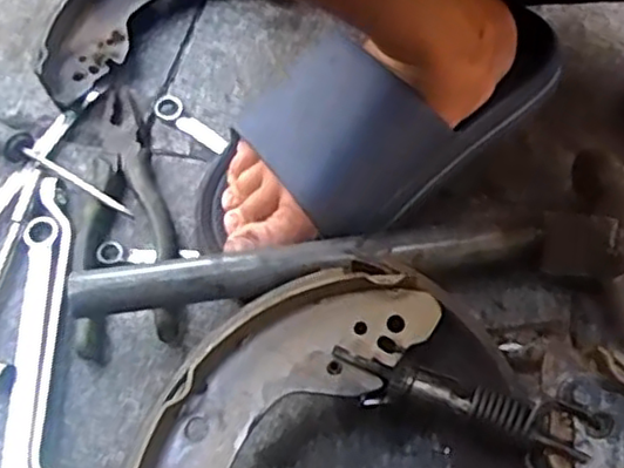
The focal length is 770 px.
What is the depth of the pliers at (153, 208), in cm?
49.1
